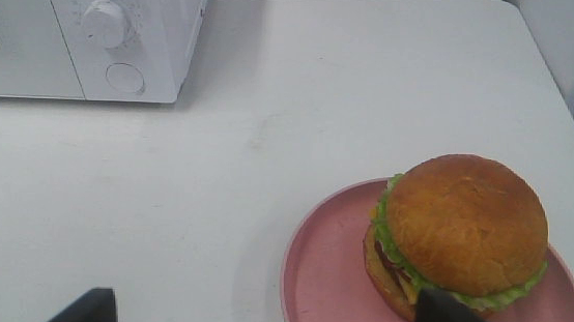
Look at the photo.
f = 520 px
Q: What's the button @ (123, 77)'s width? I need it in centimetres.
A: 3.6
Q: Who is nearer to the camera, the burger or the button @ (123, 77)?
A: burger
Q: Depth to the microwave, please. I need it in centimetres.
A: 44.3
